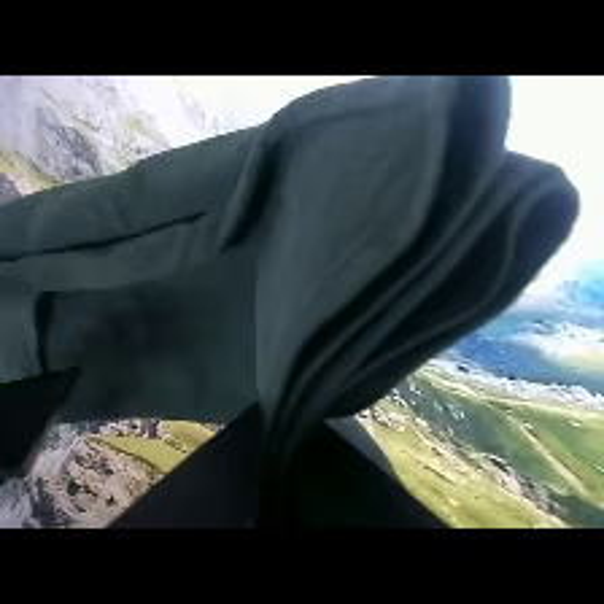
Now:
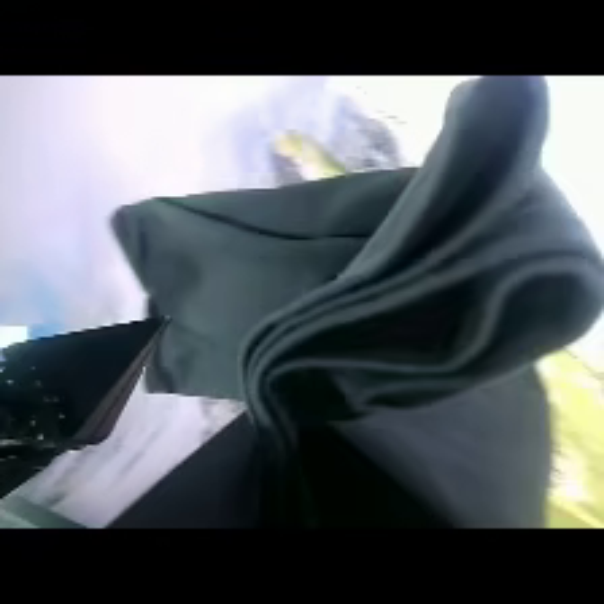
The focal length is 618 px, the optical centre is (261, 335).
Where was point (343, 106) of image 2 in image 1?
[31, 122]
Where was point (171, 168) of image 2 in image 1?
out of view
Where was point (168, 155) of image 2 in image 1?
out of view
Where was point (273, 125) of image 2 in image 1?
out of view
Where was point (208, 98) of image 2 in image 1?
out of view
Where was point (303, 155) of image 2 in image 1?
[9, 174]
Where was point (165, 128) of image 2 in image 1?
out of view
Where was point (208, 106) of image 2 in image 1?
out of view
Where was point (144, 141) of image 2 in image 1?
out of view
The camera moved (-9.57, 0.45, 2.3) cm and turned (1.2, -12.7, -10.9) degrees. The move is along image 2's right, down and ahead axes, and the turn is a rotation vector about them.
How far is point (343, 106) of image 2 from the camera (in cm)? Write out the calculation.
Same point in image 1: (31, 122)
Lens distortion: small
Without the rotation = (31, 122) rotated by (-1.2, 12.7, 10.9) degrees = (217, 121)
Parallax in x = 217 - 343 = -126 px
Pixels from centre = 217 - 261 = -44 px
Depth = (focal length * move right - pixels from centre * move ahead) / parallax = (618 * (-9.57) - (-44) * 2.3) / (-126) = (-5914.26 - (-101.2)) / (-126) = -5813.06 / (-126) = 46.1 cm
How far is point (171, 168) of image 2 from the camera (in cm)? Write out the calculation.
Same point in image 1: out of view, so can't triangulate
Depth by eye: about 62.2 cm
